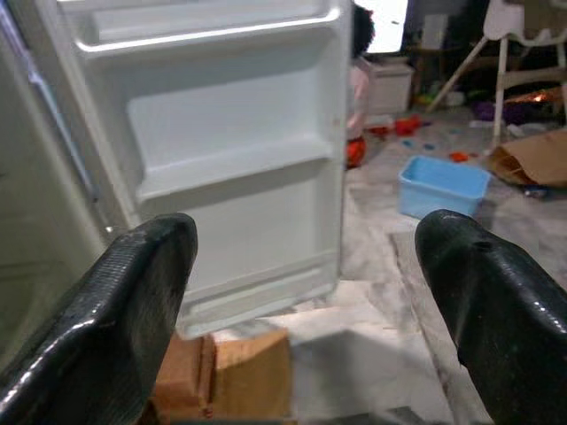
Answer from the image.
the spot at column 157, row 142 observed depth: 48.5 cm
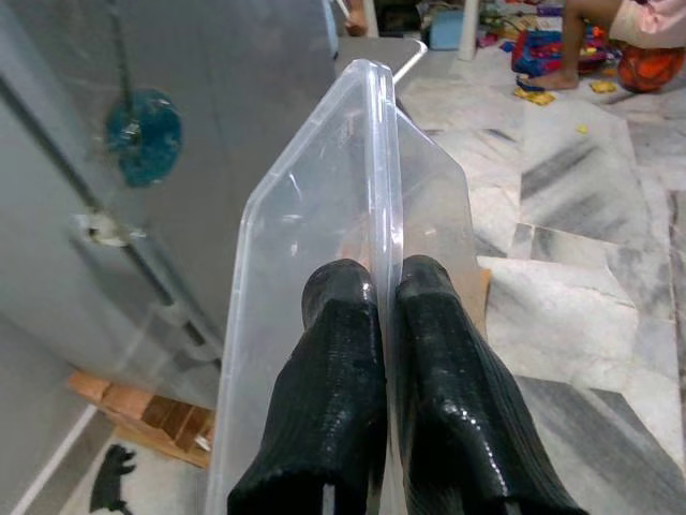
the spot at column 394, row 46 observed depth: 107.4 cm
